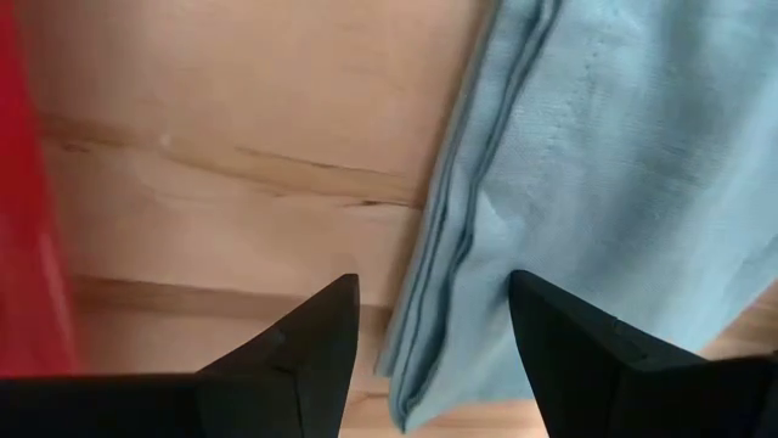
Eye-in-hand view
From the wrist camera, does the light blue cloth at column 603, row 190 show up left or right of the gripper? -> Right.
